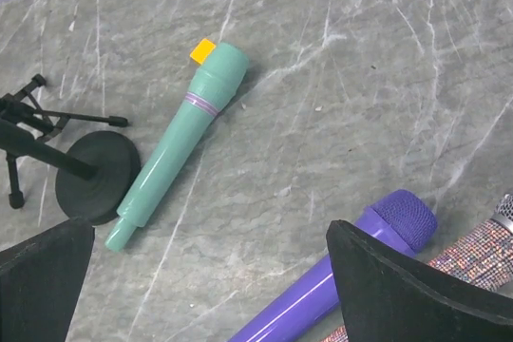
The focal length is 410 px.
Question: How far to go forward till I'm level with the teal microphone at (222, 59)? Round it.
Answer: Around 26 centimetres to go.

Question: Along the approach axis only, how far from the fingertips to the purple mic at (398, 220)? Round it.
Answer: 8 centimetres more.

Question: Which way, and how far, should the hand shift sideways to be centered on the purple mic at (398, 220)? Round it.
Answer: Just about 13 centimetres right.

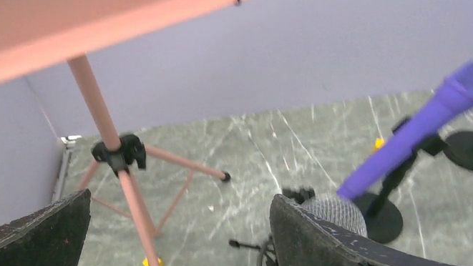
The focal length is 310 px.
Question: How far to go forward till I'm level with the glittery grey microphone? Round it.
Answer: Around 4 centimetres to go.

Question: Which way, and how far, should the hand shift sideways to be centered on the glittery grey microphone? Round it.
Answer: Just about 11 centimetres right.

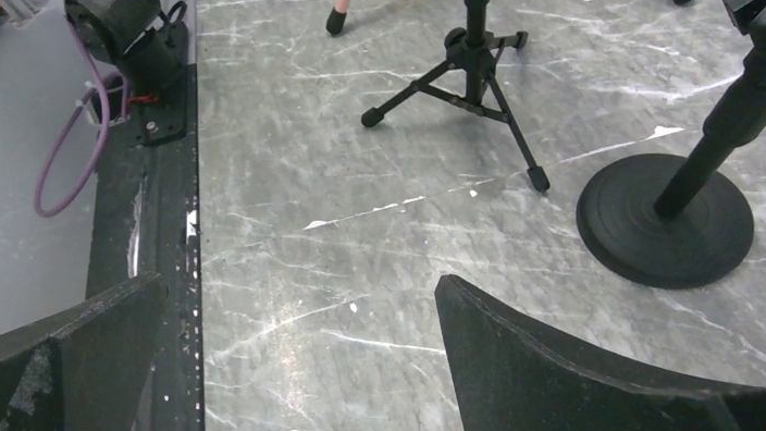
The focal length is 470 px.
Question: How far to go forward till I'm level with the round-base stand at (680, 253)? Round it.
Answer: Around 12 centimetres to go.

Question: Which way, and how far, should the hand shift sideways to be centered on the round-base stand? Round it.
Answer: Just about 26 centimetres right.

